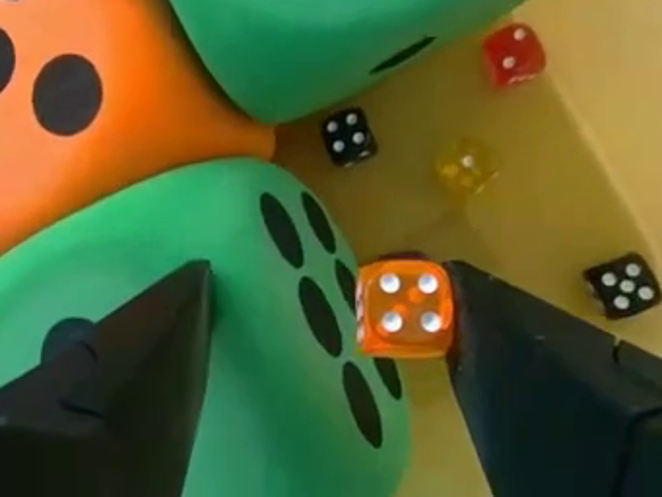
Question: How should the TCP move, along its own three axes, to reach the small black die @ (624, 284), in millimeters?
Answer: Right: 81 millimeters; down: 26 millimeters; forward: 46 millimeters

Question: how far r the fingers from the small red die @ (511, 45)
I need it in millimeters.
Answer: 105 millimeters

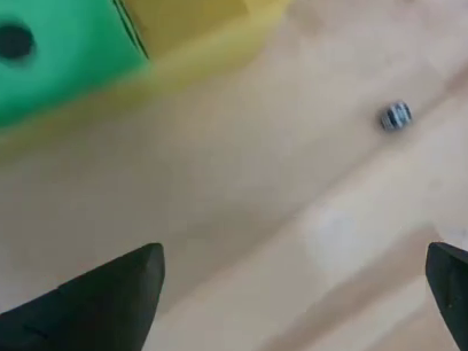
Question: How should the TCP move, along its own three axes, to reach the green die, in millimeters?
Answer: Left: 105 millimeters; up: 60 millimeters; forward: 52 millimeters

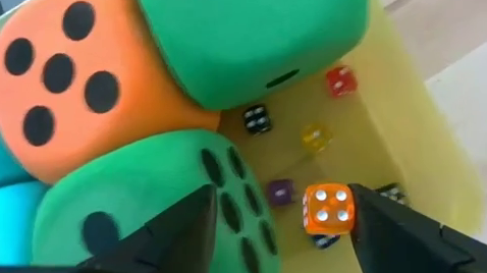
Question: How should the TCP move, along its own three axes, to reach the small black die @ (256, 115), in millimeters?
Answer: Left: 9 millimeters; up: 1 millimeter; forward: 93 millimeters

